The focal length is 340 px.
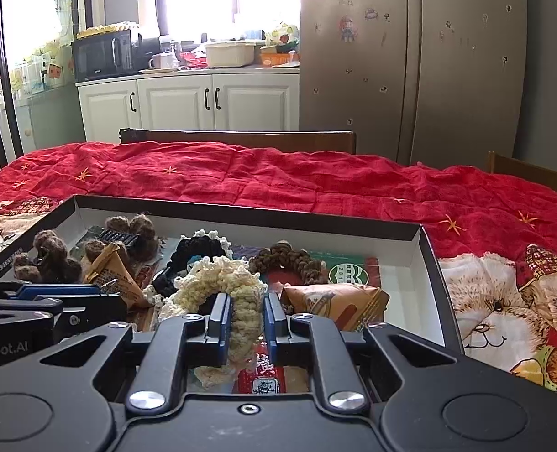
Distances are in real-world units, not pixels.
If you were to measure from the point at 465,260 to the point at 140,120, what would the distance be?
1.848 m

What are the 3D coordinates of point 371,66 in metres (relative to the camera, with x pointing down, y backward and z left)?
(-0.572, -1.107, -0.347)

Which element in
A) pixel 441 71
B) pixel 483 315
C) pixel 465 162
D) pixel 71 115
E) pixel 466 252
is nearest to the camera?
pixel 483 315

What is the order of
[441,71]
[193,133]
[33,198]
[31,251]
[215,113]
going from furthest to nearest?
[215,113], [441,71], [193,133], [33,198], [31,251]

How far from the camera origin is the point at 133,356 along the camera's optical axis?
0.259ft

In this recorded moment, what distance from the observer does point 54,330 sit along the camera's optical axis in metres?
0.104

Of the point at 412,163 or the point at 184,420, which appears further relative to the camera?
the point at 412,163

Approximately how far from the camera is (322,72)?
115.2 cm

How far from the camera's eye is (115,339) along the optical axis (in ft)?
0.245

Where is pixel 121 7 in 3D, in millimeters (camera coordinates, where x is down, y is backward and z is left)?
(-1469, -1742, 1017)

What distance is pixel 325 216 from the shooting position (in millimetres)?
262

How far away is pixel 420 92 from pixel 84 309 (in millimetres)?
1273

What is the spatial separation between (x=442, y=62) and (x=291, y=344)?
1288 mm

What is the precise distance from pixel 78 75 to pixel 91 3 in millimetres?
584

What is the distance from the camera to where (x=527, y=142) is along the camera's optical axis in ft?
3.588

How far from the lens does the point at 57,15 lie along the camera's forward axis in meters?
1.511

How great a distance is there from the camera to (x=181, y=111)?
5.496 ft

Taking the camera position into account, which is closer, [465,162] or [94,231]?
[94,231]

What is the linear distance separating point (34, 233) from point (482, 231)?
0.427 metres

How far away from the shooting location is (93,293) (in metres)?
0.158

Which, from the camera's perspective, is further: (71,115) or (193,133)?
(71,115)

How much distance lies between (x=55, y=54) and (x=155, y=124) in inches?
34.45

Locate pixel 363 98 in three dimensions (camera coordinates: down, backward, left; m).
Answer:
(-0.468, -1.173, -0.322)
